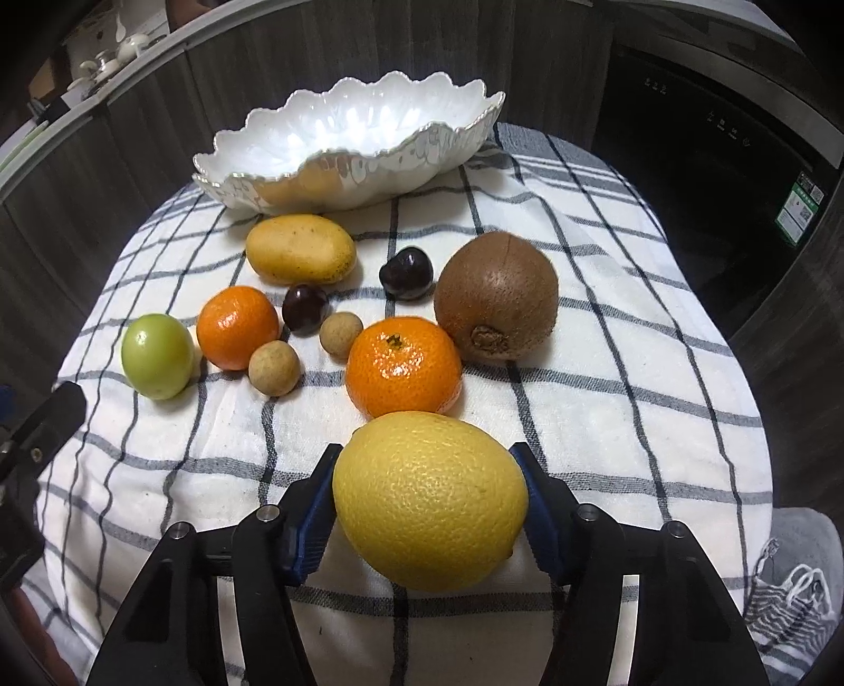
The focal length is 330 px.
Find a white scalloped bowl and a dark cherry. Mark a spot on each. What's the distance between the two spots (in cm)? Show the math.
White scalloped bowl: at (312, 170), depth ≈ 15.3 cm
Dark cherry: at (405, 277), depth ≈ 16.4 cm
Offset in the image plane ≈ 8.5 cm
Depth offset = 16.4 − 15.3 = 1.1 cm
Distance = √(offset in the image plane² + depth offset²) = √(8.5² + 1.1²) = 8.6 cm
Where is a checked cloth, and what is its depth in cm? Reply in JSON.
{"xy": [637, 406], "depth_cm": 13.8}
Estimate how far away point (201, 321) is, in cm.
14.0
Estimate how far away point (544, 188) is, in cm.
23.6
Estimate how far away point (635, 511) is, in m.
0.11
